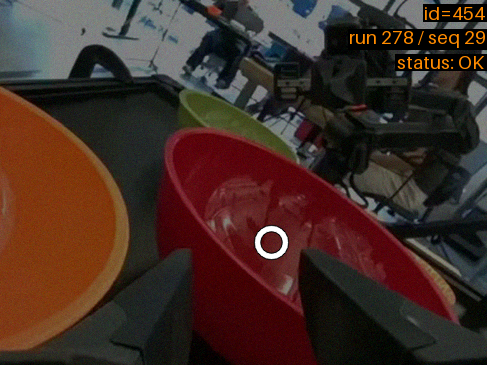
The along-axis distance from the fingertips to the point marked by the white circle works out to 28 centimetres.
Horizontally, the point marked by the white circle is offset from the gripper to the right.
